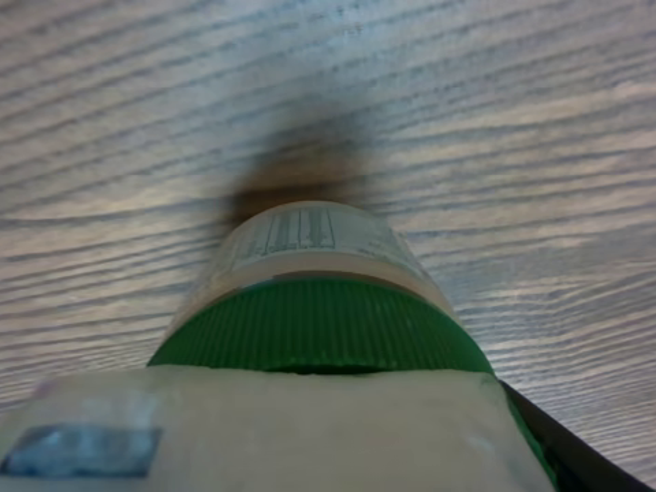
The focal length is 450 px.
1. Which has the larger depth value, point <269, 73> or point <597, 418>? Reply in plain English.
Farther: point <597, 418>
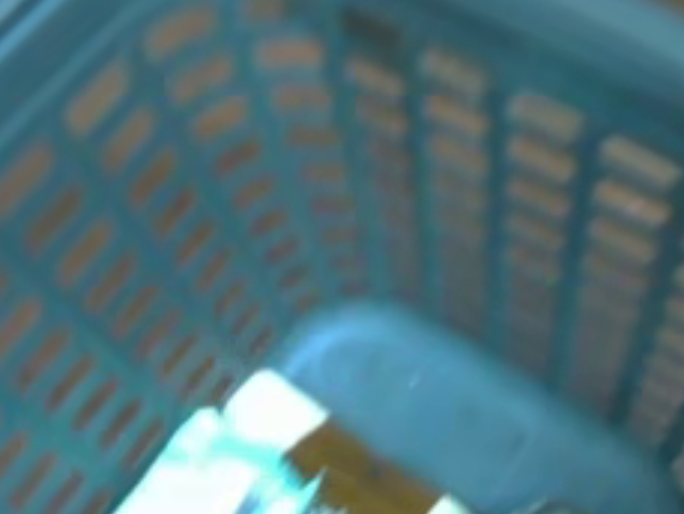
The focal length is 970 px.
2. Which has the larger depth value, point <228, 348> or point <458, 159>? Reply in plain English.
Farther: point <228, 348>
